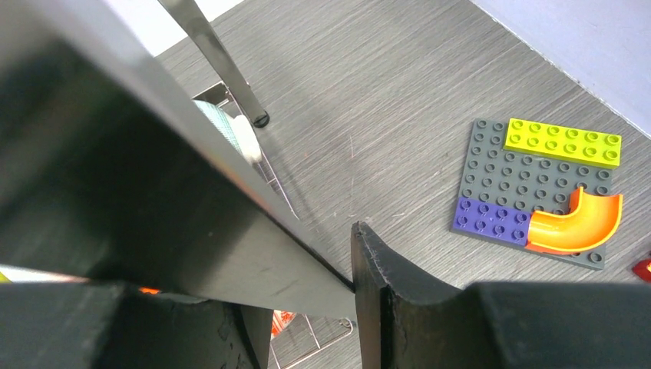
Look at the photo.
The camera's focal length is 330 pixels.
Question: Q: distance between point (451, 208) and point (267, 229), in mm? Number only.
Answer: 301

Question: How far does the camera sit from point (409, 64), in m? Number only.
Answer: 0.407

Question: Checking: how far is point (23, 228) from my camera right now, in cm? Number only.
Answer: 4.2

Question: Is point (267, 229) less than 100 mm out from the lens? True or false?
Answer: True.

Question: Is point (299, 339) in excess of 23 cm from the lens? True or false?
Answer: True.

